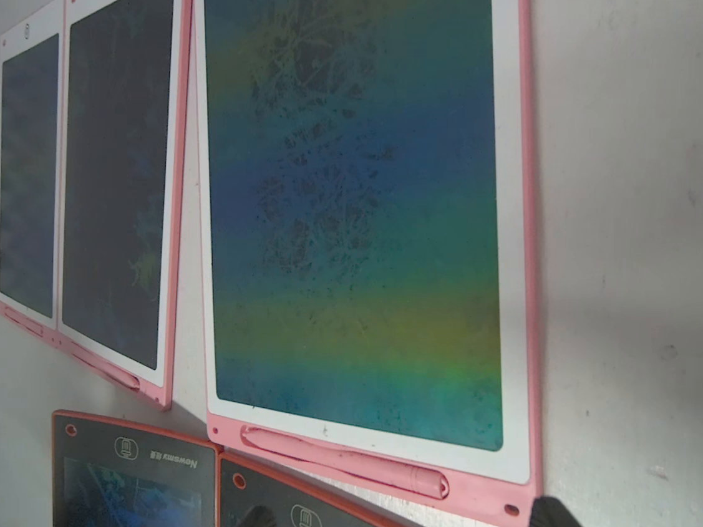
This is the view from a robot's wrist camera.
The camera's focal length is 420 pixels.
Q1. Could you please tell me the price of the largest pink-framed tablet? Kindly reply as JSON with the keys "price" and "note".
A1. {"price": null, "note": "The price can't be told from this photo."}

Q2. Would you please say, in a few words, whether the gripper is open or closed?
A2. Open, with its fingertips apart.

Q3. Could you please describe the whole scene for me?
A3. Several drawing-tablet-like devices lie on a pale, slightly marked surface. Some have pink and white frames, including a large one whose screen shows bands of blue, green and yellow, while others at the bottom have dark faces with reddish-orange edges. Dark tips, apparently the gripper's, are just visible at the bottom edge.

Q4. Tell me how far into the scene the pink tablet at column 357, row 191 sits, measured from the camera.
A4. 180 mm.

